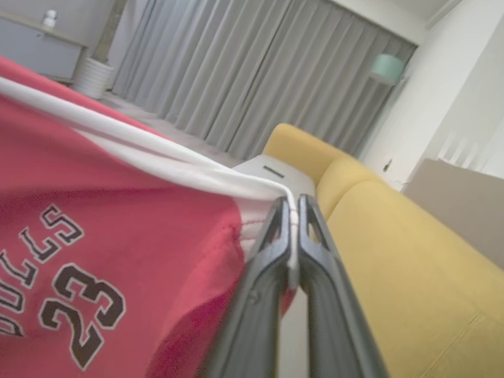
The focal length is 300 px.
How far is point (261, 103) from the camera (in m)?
3.574
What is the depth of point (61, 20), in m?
2.597
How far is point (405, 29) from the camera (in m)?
3.300
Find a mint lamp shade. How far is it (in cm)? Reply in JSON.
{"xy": [388, 66], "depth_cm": 286.0}
